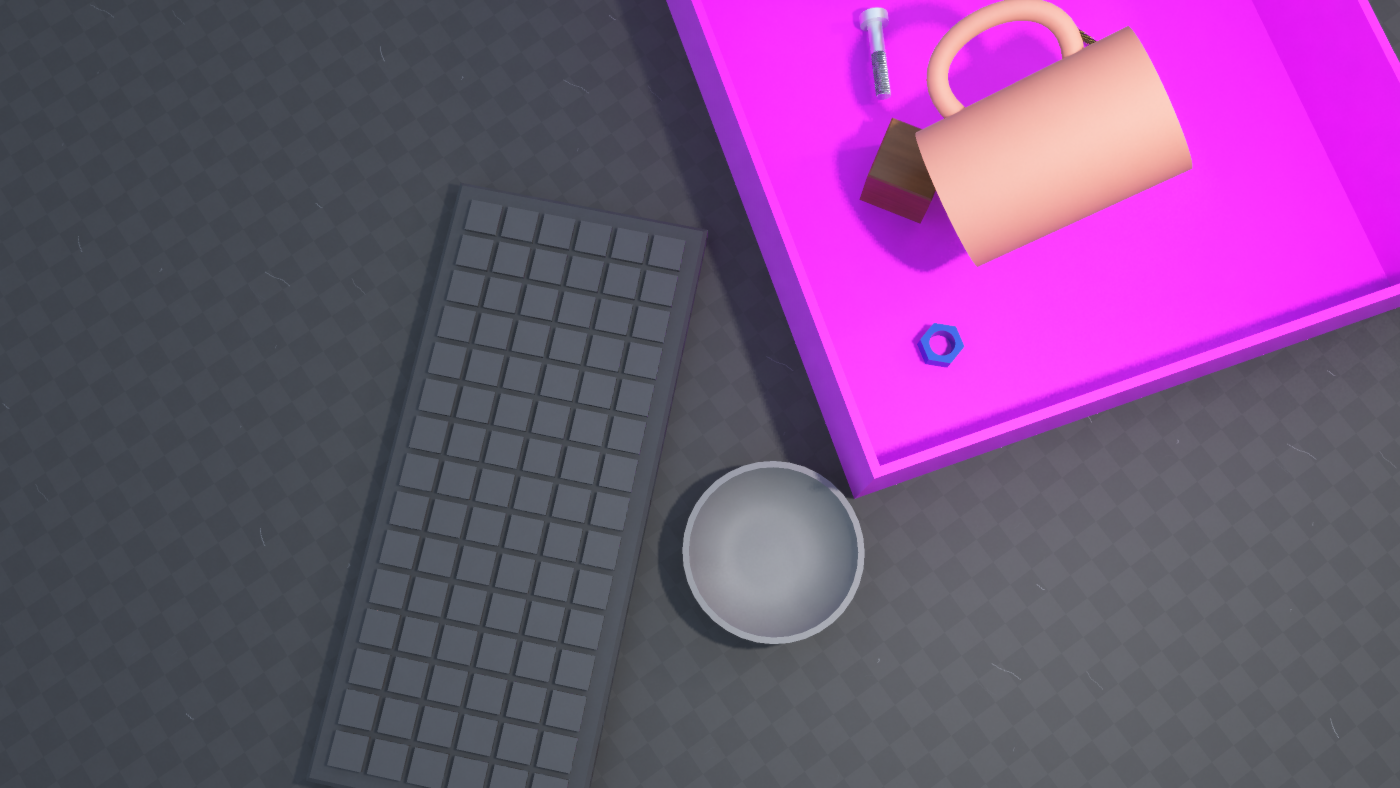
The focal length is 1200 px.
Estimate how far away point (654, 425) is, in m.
0.591
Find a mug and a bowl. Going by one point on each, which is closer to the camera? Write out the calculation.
Mug: at (1047, 134), depth ≈ 51.4 cm
Bowl: at (773, 552), depth ≈ 58.8 cm
Compare the depths: 51.4 < 58.8
Closer: mug
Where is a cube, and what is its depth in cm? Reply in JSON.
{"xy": [899, 174], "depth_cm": 59.2}
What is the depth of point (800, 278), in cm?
54.2
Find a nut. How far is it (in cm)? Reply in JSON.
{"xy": [946, 333], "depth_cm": 60.3}
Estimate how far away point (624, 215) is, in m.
0.614
